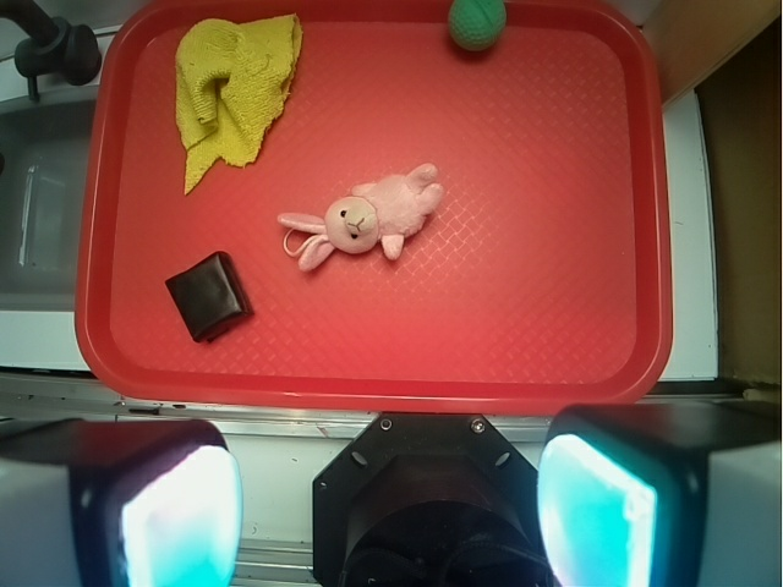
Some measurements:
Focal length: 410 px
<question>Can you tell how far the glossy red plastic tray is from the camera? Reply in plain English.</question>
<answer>The depth is 28.4 cm.</answer>
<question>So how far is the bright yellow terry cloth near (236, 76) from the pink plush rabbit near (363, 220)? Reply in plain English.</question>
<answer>Around 14.3 cm, point to point.</answer>
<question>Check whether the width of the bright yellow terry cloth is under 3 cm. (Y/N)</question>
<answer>N</answer>
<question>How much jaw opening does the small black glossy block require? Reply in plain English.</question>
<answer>My estimate is 4.2 cm.</answer>
